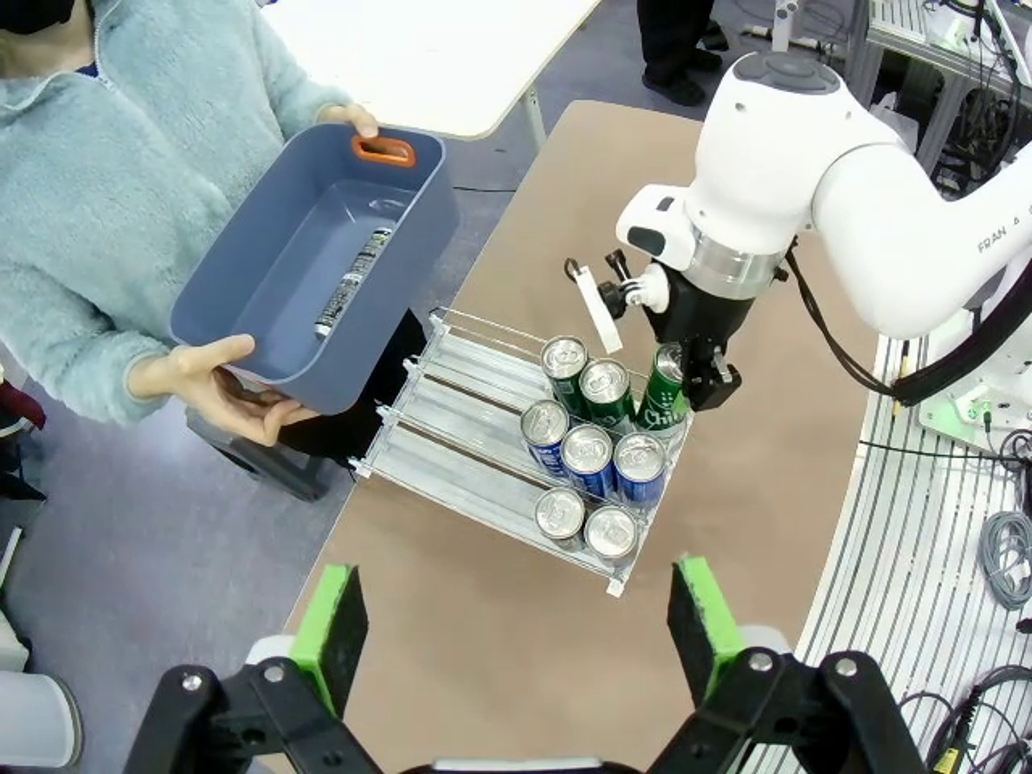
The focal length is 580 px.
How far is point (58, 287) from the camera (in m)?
0.477
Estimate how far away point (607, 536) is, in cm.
54.9
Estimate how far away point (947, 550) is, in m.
0.681
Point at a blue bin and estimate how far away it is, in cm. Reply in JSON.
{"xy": [274, 266], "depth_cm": 60.7}
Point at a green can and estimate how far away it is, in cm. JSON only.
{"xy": [665, 410], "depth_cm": 58.5}
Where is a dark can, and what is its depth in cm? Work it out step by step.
Pixel: (586, 444)
Opposite edges: (563, 463), (612, 460)
Apparent size = √((612 - 563)² + (463 - 460)²) = 49 px
True size ≈ 4.8 cm
Depth = focal length · true size / apparent size = 580 · 4.8 / 49 = 56.8 cm
